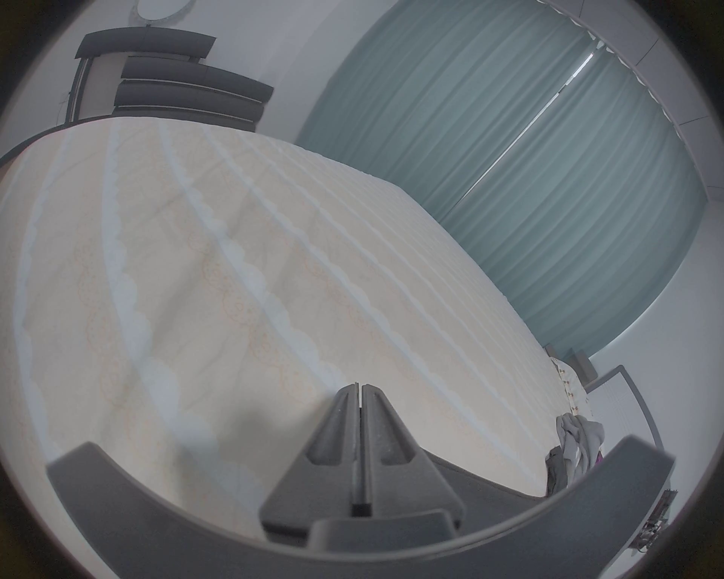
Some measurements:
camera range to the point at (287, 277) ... 14.8cm
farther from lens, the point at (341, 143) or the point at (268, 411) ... the point at (341, 143)
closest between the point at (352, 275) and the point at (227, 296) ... the point at (227, 296)
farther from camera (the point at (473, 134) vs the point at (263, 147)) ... the point at (473, 134)
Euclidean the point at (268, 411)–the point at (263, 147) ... 42.3cm
